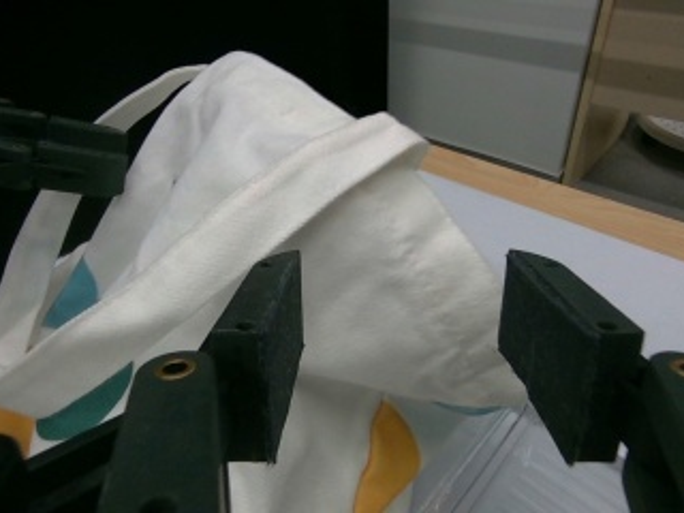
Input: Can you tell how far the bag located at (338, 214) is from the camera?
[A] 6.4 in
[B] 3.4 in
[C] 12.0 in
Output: A
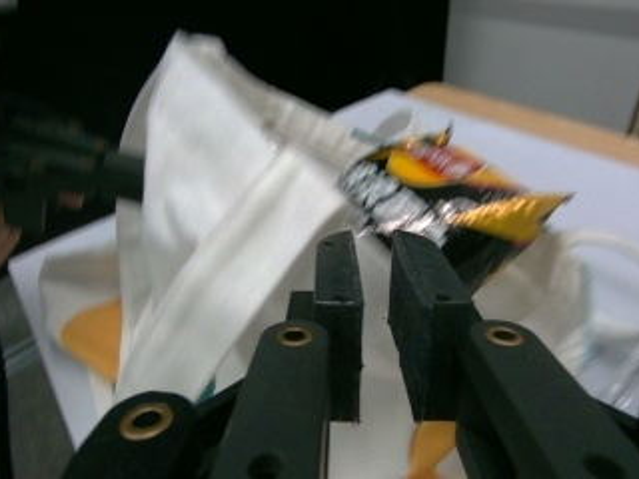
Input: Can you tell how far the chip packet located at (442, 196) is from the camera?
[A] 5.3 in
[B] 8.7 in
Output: B
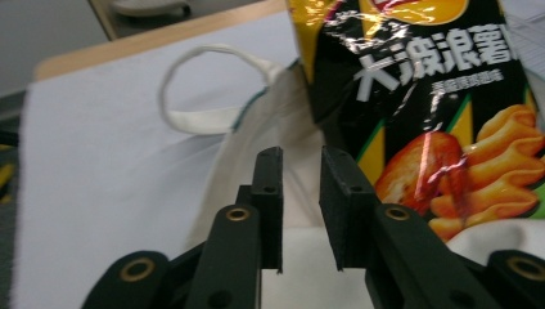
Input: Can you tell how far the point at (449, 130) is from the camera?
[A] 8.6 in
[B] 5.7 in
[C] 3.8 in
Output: B
